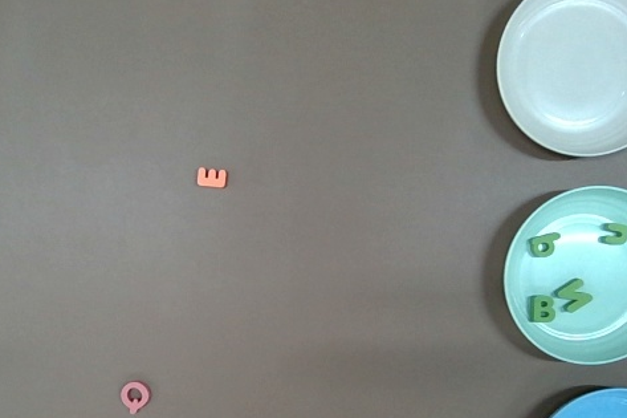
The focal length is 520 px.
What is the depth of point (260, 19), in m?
0.574
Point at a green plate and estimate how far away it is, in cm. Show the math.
Position in the image: (587, 289)
Edges: (586, 187), (586, 364)
Apparent size = 364 − 187 = 177 px
Real size ≈ 19.7 cm
Distance from the camera = focal length × real size / apparent size = 520 × 19.7 / 177 = 57.9 cm
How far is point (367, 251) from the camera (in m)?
0.591
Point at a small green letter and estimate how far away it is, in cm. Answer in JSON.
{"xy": [541, 244], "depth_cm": 57.7}
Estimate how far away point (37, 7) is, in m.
0.579
